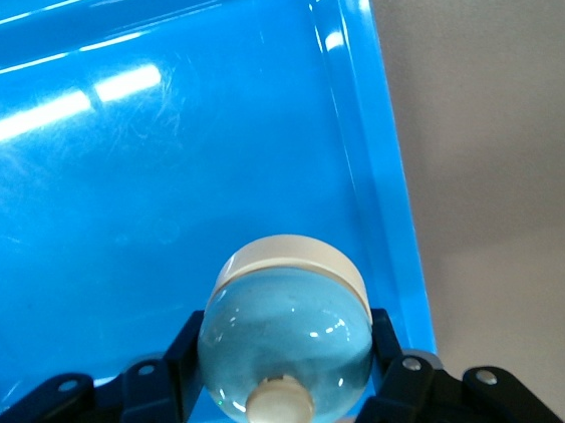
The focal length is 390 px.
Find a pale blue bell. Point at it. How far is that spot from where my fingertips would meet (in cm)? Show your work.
Where the fingertips would meet: pixel (288, 325), depth ≈ 16.4 cm
Pale blue bell: pixel (285, 338), depth ≈ 11.1 cm
Ahead = object depth - fingertip depth = 11.1 - 16.4 = -5.3 cm
Right of the fingertips ≈ 0.3 cm
Down from the fingertips ≈ -1.6 cm
Straight-line distance = sqrt(ahead^2 + right^2 + down^2) = sqrt((-5.3)^2 + 0.3^2 + (-1.6)^2) = 5.5 cm
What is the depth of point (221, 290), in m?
0.126
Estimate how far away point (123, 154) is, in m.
0.213
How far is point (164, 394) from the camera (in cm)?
9.7
